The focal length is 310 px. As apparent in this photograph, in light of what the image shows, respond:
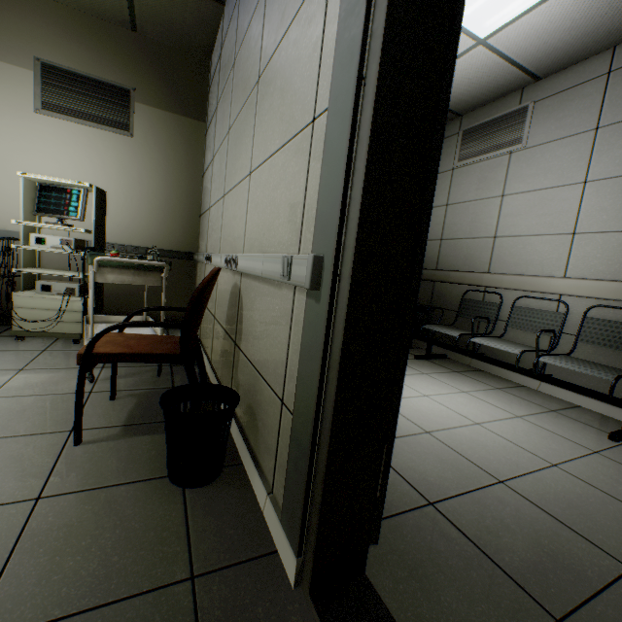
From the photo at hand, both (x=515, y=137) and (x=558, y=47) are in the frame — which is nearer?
(x=558, y=47)

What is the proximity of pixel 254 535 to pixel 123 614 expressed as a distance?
1.35ft

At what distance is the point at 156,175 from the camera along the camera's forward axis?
12.2 feet

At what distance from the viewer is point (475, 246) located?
4.00 meters

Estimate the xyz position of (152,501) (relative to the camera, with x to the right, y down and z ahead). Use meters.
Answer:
(-0.62, 0.75, 1.21)

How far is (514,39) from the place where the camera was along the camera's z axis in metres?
2.88

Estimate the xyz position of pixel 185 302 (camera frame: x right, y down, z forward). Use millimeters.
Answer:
(-1655, -109, 4090)

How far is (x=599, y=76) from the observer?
294 cm

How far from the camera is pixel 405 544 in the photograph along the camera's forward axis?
3.79 feet

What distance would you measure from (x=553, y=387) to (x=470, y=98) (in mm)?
3509

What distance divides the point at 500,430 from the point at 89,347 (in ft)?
8.48

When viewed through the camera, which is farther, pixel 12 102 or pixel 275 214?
pixel 12 102

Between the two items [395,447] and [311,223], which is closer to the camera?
[311,223]

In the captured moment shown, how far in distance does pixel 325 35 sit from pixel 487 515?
1.94 metres

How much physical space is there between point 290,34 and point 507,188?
11.2 feet

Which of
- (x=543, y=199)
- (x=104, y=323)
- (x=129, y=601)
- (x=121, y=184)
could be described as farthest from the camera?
(x=121, y=184)

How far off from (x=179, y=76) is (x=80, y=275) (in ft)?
8.56

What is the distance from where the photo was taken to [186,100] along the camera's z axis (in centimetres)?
372

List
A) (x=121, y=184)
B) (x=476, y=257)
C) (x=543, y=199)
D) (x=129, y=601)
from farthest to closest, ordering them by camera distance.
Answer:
(x=476, y=257), (x=121, y=184), (x=543, y=199), (x=129, y=601)

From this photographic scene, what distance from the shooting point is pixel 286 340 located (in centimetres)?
115

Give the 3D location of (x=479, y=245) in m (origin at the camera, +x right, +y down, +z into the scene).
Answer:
(2.15, -0.84, 3.96)

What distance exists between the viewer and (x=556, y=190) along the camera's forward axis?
3.21m

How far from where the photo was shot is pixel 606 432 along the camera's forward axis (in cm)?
238
